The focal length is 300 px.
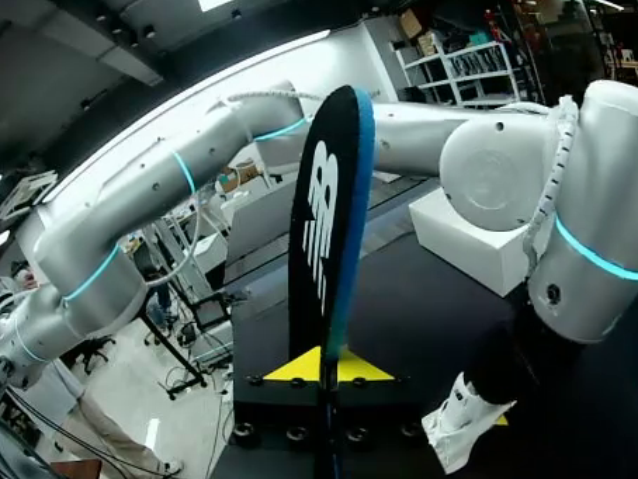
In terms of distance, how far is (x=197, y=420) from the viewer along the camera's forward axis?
1.584 metres

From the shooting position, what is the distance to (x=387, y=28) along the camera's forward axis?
13.561ft

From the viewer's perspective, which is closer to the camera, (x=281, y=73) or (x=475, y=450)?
(x=475, y=450)

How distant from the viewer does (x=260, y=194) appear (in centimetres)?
435.7

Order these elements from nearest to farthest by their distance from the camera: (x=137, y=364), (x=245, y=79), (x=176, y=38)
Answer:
(x=137, y=364)
(x=176, y=38)
(x=245, y=79)

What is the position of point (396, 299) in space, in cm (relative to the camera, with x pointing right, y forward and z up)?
(20.2, 73.9, -15.7)

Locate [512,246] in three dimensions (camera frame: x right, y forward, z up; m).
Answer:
(0.394, 0.512, -0.014)

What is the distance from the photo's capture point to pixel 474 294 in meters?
0.620

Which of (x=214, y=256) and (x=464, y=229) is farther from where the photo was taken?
(x=214, y=256)

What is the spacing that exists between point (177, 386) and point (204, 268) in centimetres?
103.6

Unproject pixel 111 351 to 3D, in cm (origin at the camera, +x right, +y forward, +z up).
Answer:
(-278.2, 302.1, -148.7)

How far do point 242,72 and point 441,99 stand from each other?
3330 mm

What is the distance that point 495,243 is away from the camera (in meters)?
0.523

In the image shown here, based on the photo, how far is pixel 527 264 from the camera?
55.2 cm

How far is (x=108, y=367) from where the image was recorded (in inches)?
106.76

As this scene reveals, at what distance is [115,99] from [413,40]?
5.063 m

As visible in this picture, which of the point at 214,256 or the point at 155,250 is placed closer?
the point at 155,250

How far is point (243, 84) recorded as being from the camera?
414.9 centimetres

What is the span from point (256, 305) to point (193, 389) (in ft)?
4.698

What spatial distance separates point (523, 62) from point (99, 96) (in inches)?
233.36

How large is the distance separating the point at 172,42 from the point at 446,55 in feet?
13.057

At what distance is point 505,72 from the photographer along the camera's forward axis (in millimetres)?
2396

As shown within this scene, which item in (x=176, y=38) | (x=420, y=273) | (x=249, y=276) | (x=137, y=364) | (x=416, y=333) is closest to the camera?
(x=416, y=333)
